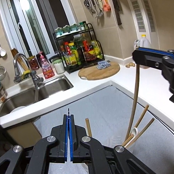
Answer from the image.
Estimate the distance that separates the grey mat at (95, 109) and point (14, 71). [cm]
92.6 centimetres

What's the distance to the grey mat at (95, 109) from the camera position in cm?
56.1 centimetres

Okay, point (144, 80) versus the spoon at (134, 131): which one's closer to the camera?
the spoon at (134, 131)

